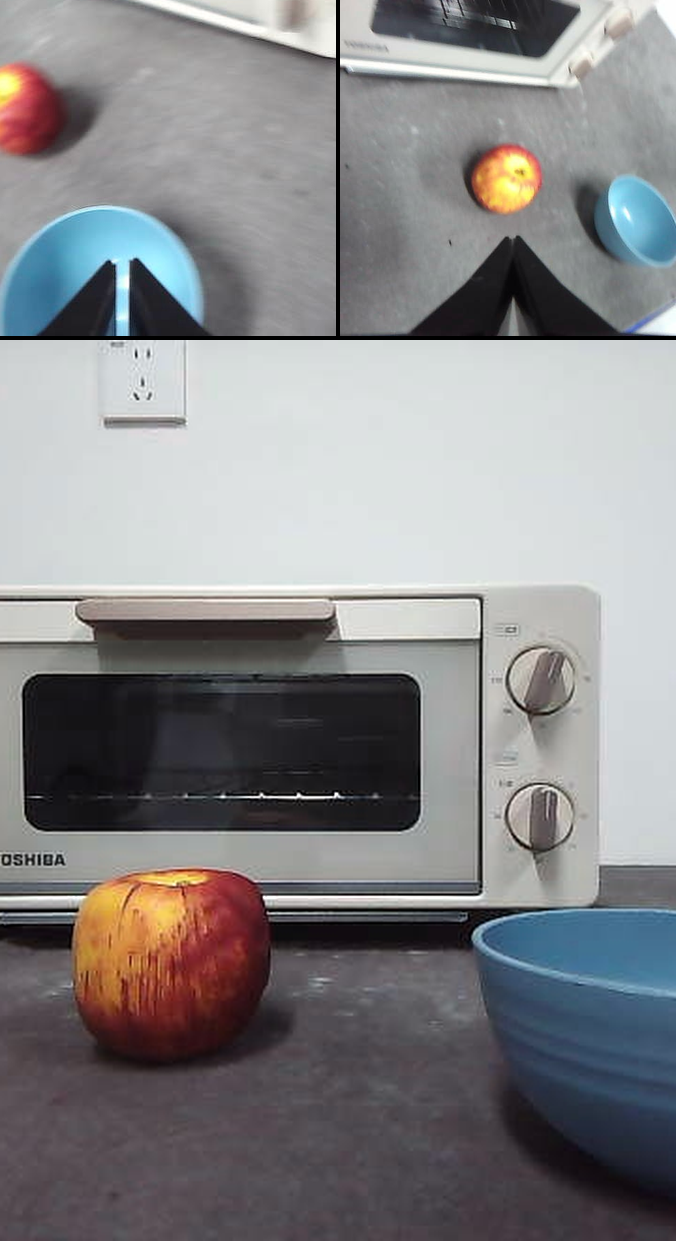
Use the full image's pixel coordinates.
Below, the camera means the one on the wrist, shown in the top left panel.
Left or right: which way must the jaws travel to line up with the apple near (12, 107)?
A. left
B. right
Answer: A
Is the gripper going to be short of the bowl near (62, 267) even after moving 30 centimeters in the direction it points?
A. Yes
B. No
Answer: B
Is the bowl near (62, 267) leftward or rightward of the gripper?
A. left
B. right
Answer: A
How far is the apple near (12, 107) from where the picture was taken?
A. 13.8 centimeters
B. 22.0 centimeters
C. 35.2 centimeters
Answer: C
